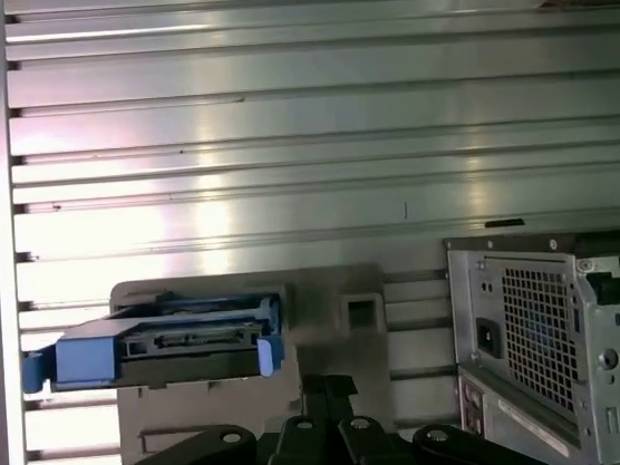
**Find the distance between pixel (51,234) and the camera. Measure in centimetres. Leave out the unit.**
35.4

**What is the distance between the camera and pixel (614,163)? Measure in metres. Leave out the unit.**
0.381

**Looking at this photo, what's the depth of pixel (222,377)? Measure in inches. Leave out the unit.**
8.1

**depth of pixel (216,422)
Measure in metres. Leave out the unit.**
0.347

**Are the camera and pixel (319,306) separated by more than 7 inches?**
yes

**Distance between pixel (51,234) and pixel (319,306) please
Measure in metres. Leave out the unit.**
0.227

